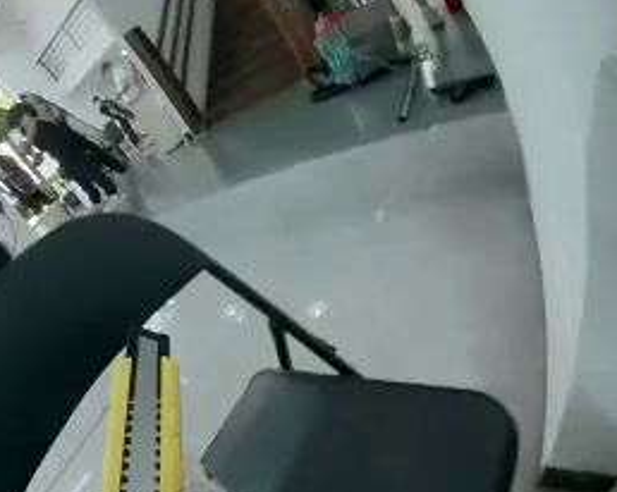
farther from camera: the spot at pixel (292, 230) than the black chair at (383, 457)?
Yes

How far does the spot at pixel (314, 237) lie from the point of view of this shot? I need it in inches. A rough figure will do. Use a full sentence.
The range from the camera to the spot at pixel (314, 237) is 71 in.

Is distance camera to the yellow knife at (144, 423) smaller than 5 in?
Yes

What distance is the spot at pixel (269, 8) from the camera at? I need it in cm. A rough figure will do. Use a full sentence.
Measured from the camera, the spot at pixel (269, 8) is 307 cm away.

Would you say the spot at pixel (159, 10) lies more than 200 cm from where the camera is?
Yes

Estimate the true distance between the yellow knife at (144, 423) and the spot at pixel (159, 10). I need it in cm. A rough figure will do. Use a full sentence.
The spot at pixel (159, 10) lies at a distance from the yellow knife at (144, 423) of about 476 cm.

